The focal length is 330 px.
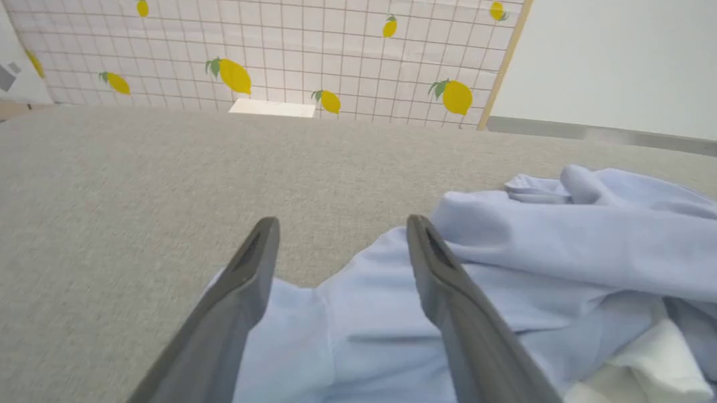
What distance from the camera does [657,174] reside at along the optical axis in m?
0.378

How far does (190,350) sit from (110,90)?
1106 millimetres

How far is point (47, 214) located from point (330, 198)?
21.9cm

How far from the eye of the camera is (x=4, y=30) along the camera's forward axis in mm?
738

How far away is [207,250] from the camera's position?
0.214 m

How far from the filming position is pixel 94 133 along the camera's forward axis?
12.53 inches

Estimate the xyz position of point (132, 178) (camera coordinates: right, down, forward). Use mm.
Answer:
(-194, -20, 263)

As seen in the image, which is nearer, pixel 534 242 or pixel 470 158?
pixel 534 242

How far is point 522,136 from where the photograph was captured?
1.378 ft

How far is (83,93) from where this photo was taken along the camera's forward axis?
868 mm

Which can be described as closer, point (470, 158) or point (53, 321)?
point (53, 321)

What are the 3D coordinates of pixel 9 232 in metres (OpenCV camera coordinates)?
(-0.254, 0.023, 0.207)

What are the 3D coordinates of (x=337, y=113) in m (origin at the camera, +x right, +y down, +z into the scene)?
(-0.060, -0.248, 0.912)

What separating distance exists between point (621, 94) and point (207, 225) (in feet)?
4.352

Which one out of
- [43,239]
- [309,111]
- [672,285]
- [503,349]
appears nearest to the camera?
[503,349]

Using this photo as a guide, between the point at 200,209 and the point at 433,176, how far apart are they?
8.12 inches

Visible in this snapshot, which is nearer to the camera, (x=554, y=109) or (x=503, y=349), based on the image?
(x=503, y=349)

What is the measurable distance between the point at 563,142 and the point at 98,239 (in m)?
0.495

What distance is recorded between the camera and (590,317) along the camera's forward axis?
0.170 meters

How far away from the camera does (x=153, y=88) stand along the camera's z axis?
0.864 meters

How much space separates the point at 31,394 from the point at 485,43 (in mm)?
935

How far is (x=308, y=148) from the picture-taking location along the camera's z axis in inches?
12.97

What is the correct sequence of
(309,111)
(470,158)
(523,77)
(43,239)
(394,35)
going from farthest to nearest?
(523,77) > (309,111) > (394,35) > (470,158) > (43,239)
